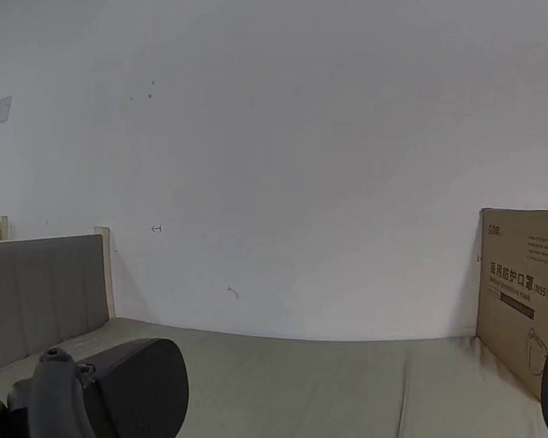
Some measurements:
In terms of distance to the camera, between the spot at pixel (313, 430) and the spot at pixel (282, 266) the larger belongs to the spot at pixel (282, 266).
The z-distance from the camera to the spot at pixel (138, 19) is 128.5 centimetres.
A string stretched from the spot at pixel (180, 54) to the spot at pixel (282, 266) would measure 97.2 centimetres.
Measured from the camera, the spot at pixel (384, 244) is 107.7 centimetres away.
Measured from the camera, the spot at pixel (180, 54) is 123.3 centimetres away.
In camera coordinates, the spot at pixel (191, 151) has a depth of 122.4 centimetres.
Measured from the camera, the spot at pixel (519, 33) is 89.7 centimetres away.
